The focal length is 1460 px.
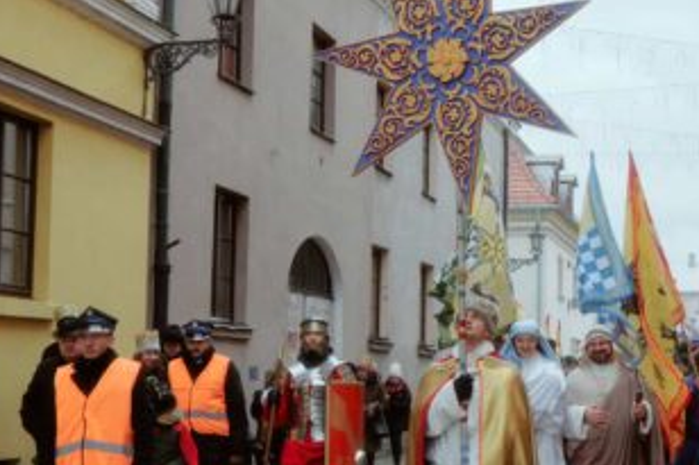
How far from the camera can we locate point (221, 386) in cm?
1076

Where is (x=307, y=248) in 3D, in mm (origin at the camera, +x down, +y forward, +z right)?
(236, 21564, -619)

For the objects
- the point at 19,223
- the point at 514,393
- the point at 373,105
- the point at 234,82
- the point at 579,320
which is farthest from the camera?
the point at 579,320

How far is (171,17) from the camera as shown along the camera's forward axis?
16.0 meters

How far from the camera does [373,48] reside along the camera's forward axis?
33.8 ft

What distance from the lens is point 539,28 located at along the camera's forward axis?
983cm

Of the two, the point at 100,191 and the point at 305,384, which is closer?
the point at 305,384

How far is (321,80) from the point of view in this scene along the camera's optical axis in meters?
21.9

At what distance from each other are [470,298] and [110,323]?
76.9 inches

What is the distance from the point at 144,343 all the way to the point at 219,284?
5843 millimetres

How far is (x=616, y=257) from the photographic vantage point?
11959mm

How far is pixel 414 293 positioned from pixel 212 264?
9602 mm

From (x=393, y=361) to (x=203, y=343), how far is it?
1470 centimetres

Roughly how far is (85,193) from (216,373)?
3.88 meters

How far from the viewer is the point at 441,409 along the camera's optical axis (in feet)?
23.9

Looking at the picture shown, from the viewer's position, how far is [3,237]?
42.9 ft

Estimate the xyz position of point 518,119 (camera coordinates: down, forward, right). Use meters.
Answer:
(-0.76, 9.77, 1.13)

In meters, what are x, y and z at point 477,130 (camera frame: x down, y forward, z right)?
(-0.69, 9.95, 0.87)

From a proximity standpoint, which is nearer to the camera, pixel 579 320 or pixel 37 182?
pixel 37 182

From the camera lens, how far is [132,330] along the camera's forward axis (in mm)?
15212

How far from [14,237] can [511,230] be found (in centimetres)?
3822

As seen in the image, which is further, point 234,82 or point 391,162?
point 391,162

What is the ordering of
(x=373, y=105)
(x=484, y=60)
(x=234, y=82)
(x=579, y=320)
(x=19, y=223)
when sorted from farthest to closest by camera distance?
(x=579, y=320), (x=373, y=105), (x=234, y=82), (x=19, y=223), (x=484, y=60)
